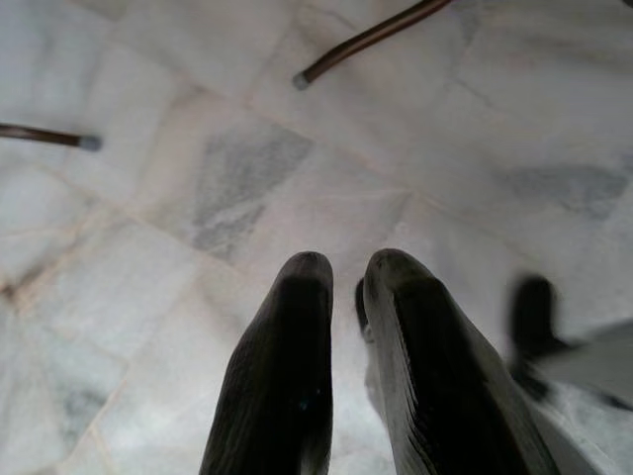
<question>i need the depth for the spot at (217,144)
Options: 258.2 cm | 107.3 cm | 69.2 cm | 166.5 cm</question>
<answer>69.2 cm</answer>
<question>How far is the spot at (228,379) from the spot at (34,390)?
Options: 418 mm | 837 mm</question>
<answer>837 mm</answer>
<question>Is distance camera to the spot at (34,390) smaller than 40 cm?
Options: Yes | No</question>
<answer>No</answer>
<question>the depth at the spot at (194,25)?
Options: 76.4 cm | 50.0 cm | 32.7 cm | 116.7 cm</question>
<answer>76.4 cm</answer>
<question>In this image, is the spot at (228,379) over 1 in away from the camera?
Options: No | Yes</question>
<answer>Yes</answer>
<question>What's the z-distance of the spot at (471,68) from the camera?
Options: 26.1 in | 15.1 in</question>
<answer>26.1 in</answer>
